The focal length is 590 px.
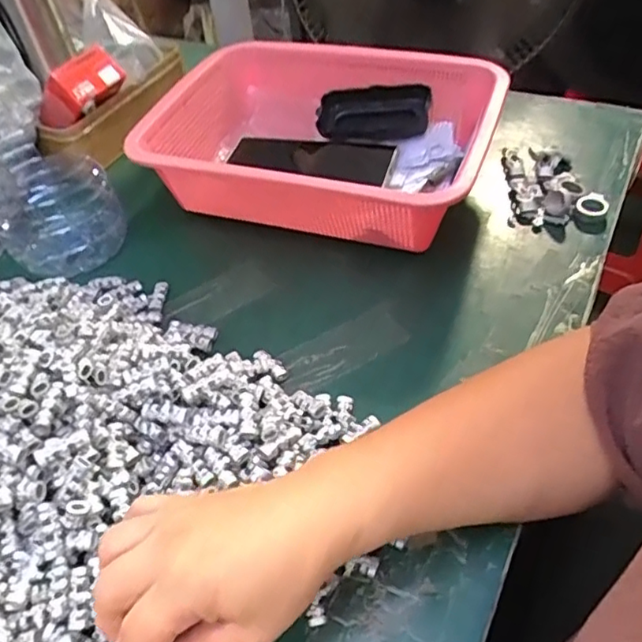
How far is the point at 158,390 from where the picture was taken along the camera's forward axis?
14.98 inches

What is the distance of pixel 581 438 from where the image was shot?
0.30 m

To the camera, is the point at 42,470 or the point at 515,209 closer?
the point at 42,470

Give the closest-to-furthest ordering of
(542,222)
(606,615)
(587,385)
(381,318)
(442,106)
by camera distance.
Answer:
(606,615), (587,385), (381,318), (542,222), (442,106)

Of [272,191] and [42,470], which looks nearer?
[42,470]

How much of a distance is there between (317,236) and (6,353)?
265 millimetres

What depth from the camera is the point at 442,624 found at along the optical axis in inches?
12.32

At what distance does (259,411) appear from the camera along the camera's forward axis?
0.38m

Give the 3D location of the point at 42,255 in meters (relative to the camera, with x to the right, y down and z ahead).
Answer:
(-0.245, -0.058, 0.520)

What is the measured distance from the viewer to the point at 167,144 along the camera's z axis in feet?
1.77

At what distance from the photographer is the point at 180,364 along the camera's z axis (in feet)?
1.32

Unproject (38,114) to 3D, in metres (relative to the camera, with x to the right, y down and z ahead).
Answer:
(-0.288, -0.210, 0.602)

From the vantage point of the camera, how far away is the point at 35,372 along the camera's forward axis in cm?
36.3

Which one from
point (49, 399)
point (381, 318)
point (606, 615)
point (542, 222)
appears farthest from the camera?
point (542, 222)

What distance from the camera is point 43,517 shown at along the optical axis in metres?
0.32

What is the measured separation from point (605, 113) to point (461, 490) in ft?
1.58

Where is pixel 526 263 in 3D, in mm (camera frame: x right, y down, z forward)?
(169, -48, 488)

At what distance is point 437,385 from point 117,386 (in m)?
0.22

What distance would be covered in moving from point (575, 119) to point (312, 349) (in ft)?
1.30

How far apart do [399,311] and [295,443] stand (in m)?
0.15

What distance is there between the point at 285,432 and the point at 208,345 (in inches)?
4.49

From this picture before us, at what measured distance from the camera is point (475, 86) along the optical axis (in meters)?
0.52

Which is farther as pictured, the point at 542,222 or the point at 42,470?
the point at 542,222
